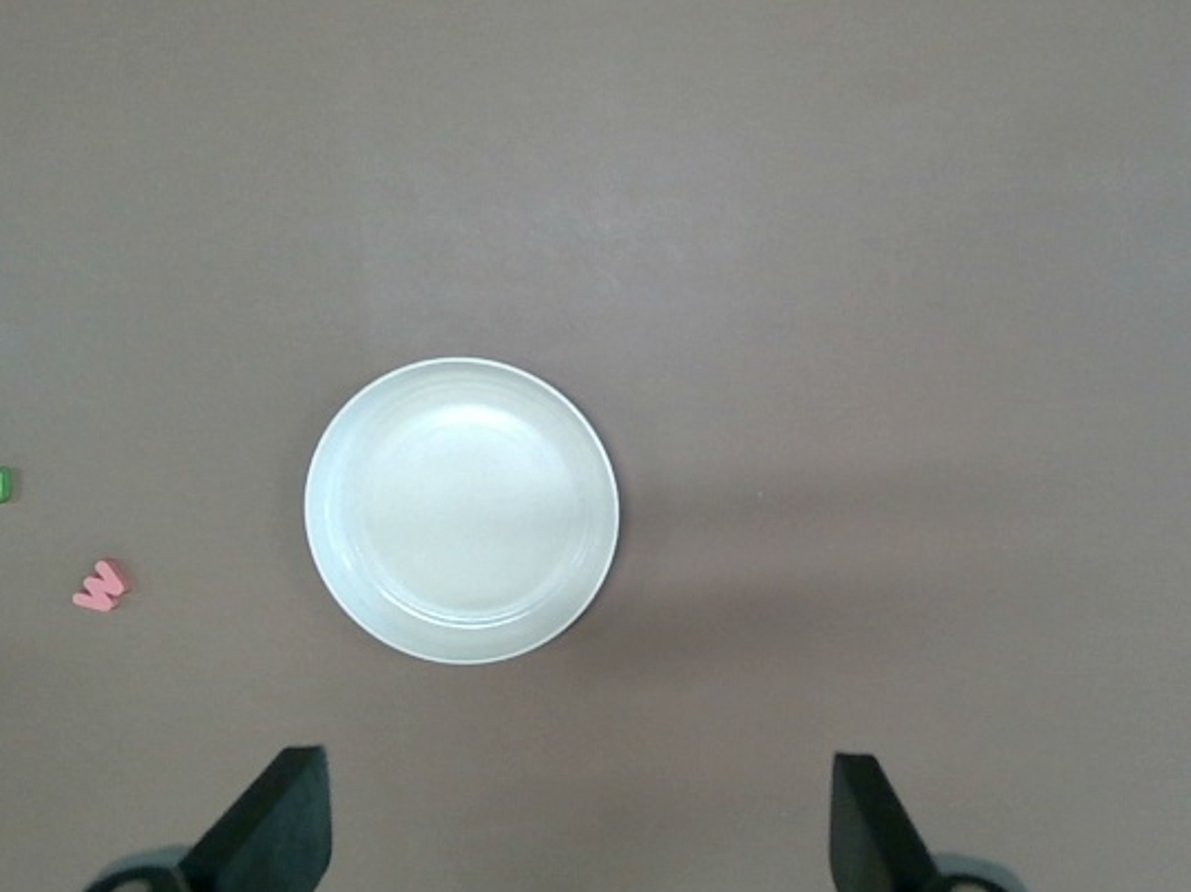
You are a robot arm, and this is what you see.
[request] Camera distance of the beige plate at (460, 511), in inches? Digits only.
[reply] 22.1
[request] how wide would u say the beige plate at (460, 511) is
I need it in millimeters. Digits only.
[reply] 198
